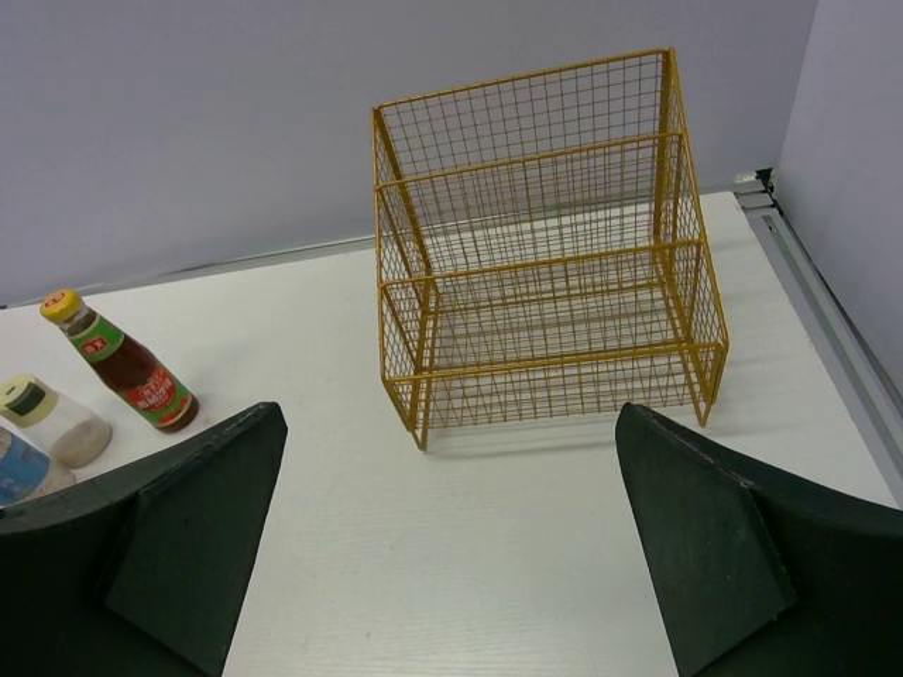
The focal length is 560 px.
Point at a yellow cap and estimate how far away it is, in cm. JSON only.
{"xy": [61, 306], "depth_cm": 48.4}
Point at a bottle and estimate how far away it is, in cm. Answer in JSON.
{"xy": [127, 367], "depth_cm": 53.8}
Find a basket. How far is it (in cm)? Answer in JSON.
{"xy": [490, 198], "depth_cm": 72.0}
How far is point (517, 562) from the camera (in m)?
0.433
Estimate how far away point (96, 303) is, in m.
0.810
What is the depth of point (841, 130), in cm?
53.7
